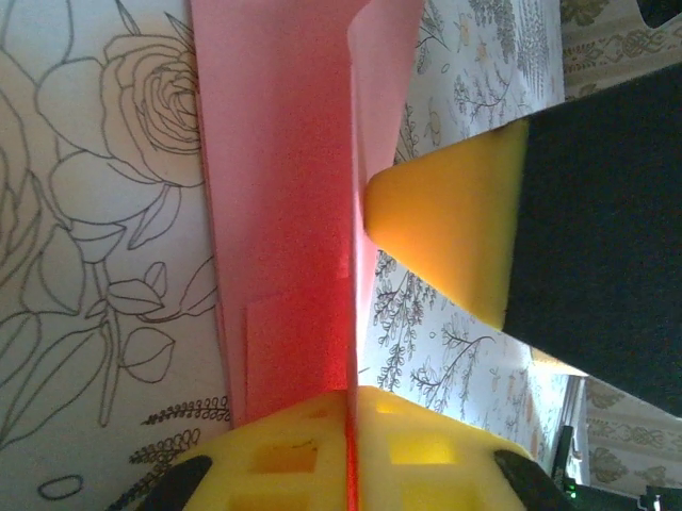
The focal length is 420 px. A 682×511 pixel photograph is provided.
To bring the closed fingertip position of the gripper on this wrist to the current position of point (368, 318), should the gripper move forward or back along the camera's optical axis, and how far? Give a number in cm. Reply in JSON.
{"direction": "forward", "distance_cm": 3.0}

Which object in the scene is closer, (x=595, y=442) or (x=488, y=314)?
(x=488, y=314)

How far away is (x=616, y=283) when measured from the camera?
2.49 inches

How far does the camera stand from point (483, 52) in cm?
22.8

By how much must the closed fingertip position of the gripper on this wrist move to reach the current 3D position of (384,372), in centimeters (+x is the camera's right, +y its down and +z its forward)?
(1.1, 0.3, 3.8)

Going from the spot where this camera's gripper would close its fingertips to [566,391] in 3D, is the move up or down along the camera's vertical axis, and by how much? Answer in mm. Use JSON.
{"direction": "down", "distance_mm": 126}

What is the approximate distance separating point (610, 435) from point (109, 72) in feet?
2.649

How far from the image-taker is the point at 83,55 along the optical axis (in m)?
0.060

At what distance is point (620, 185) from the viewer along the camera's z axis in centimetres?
6.1

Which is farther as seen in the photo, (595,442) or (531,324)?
(595,442)

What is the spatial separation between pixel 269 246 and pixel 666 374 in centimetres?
7.3

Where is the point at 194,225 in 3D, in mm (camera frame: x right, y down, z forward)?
(-27, -6, 76)

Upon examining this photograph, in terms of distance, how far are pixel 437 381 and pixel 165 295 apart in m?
0.127

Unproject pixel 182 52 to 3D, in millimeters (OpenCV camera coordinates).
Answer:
(-29, -37, 74)

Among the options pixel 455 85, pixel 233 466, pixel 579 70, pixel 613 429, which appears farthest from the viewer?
pixel 613 429

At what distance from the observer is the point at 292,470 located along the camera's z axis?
0.226 ft

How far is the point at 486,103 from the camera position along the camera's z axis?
0.758 ft

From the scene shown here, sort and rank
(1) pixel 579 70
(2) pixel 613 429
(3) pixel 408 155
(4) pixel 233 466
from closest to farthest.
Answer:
(4) pixel 233 466 < (3) pixel 408 155 < (1) pixel 579 70 < (2) pixel 613 429

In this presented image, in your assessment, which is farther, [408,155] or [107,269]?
[408,155]

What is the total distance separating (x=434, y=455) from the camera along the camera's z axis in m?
0.072

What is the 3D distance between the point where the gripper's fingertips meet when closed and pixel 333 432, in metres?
0.024

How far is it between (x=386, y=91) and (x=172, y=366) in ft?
0.310

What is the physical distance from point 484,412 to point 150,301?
20.0 centimetres

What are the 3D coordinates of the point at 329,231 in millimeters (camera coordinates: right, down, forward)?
(-4, -6, 101)

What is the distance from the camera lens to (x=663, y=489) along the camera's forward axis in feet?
1.192

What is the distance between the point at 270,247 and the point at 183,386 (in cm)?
3.2

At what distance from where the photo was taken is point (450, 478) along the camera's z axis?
5.8 cm
